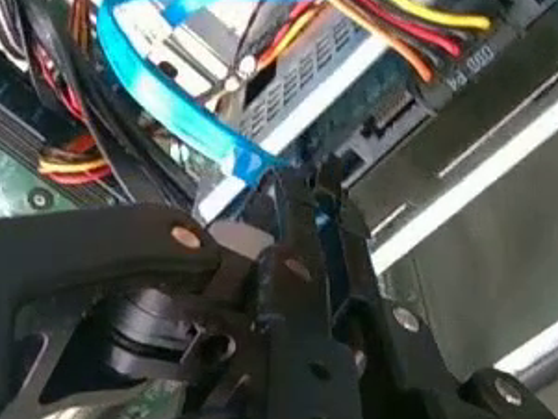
What is the depth value of pixel (468, 180)?
A. 0.100m
B. 0.174m
Answer: B
How far back from the lens is pixel (349, 130)?
A. 0.294m
B. 0.173m
Answer: B
Which is nearer to the camera, would you say: pixel (497, 310) or pixel (102, 375)?
A. pixel (497, 310)
B. pixel (102, 375)
Answer: B
Work out how far pixel (102, 375) is from pixel (99, 212).
A. 0.023m
B. 0.068m
C. 0.040m
Answer: A
camera to pixel (8, 41) distance pls
A. 0.246m
B. 0.536m
C. 0.113m
Answer: A
